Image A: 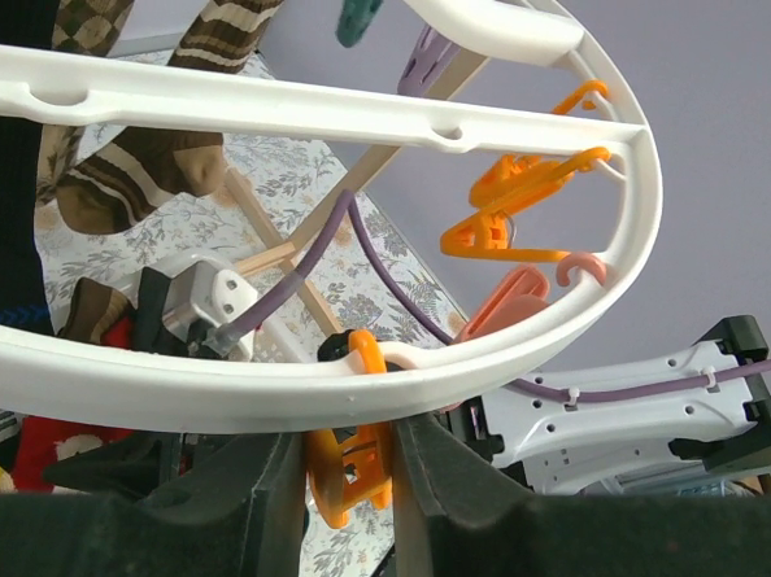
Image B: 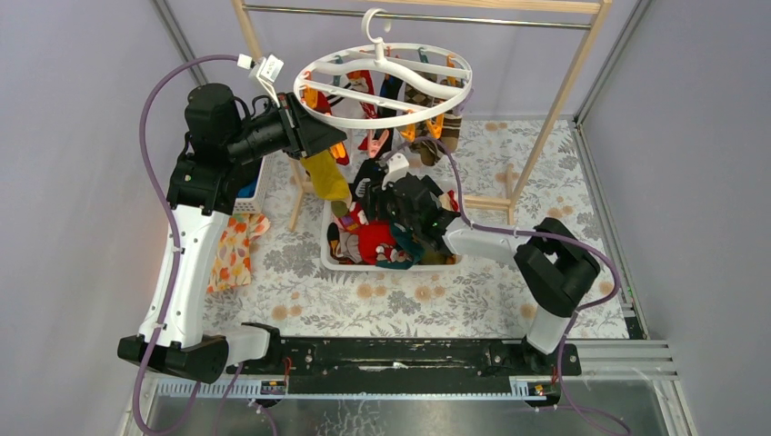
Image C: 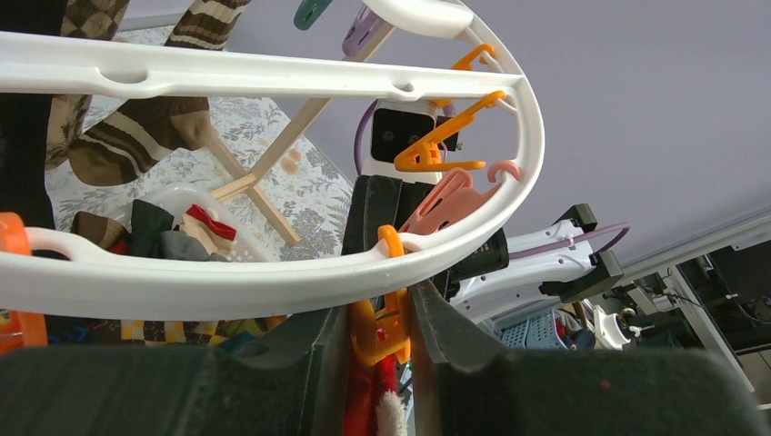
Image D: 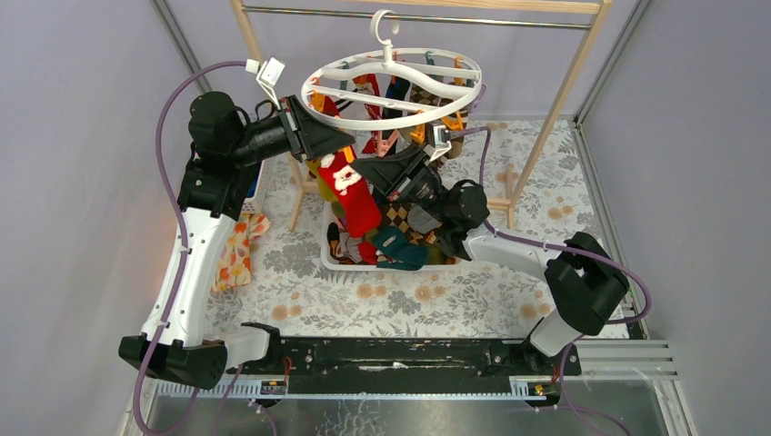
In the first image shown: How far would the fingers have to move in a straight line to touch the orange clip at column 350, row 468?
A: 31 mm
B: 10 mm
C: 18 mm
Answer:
A
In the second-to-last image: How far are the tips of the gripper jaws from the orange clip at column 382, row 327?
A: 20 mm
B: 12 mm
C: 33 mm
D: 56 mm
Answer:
C
